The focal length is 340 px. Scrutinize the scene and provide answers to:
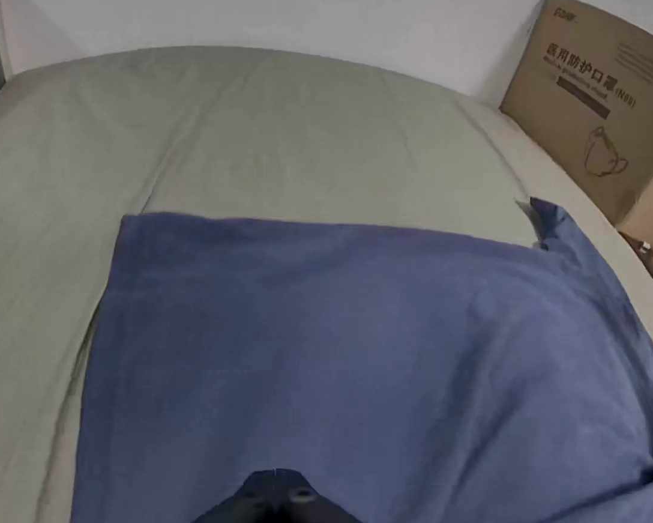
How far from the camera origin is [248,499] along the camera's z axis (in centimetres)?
7.3

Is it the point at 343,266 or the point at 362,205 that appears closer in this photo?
the point at 343,266

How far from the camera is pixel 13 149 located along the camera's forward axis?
31.1 cm

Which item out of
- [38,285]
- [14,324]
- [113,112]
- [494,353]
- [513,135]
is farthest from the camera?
[513,135]

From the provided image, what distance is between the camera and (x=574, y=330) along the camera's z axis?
29.9 cm

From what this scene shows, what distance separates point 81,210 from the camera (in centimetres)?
25.0

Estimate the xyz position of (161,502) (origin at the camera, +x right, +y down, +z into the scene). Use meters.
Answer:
(-0.078, 0.114, 0.122)

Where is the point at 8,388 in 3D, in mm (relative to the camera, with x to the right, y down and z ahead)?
(-190, 67, 132)

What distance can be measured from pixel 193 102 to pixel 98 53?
58.5 centimetres

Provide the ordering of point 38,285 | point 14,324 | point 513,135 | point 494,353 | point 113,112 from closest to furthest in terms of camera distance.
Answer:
point 14,324 < point 38,285 < point 494,353 < point 113,112 < point 513,135

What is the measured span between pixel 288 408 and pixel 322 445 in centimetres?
2.8

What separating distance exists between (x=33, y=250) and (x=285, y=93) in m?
0.459

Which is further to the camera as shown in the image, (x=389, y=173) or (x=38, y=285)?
(x=389, y=173)

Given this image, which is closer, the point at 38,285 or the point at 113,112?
the point at 38,285

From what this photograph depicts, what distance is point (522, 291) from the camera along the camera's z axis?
12.26 inches

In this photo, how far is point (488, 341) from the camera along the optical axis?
0.825 feet

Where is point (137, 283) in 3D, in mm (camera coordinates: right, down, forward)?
(-129, 11, 211)

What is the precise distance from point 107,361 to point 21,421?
0.218ft

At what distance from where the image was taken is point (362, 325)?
0.764 ft

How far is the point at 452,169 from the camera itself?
0.472 meters

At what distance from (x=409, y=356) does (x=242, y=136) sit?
31.3 centimetres

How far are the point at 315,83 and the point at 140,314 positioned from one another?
58.2 centimetres

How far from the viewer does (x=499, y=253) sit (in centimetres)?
34.1
